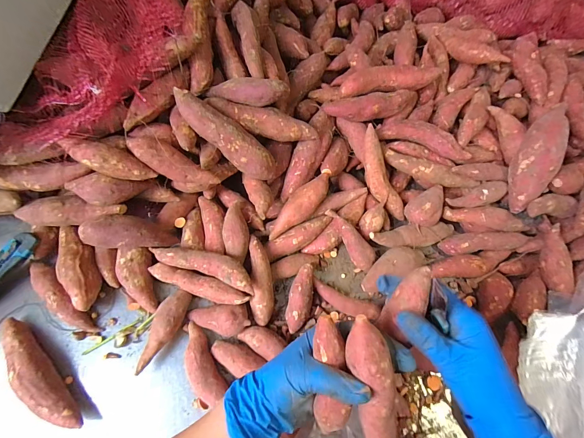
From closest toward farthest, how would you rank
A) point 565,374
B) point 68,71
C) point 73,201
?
point 565,374
point 68,71
point 73,201

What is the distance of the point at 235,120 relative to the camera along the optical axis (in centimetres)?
46.8

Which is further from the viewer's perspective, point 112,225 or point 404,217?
point 404,217

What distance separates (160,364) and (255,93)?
0.424 meters

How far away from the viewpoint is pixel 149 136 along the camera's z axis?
1.469ft

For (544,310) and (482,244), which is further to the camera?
(482,244)

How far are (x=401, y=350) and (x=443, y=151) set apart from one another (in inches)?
15.16

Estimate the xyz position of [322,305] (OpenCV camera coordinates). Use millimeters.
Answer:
(49, 137, 488)

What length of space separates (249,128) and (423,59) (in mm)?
365

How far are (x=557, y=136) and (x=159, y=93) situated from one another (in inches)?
23.36

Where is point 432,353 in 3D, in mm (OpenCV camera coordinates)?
(116, 110, 252)

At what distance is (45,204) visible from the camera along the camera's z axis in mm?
454

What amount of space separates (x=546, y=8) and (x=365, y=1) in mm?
374

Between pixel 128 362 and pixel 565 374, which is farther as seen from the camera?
pixel 128 362

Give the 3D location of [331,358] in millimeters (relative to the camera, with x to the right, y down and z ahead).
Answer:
(33, 116, 255)

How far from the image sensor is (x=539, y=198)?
473 mm

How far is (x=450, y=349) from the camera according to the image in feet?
0.827

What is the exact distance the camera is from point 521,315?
1.428ft

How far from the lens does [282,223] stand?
49.3cm

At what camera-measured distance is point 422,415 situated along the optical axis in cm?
43.3

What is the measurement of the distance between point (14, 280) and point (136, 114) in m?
0.332

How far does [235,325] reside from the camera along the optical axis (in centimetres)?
43.7

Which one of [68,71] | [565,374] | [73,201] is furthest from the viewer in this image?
[73,201]
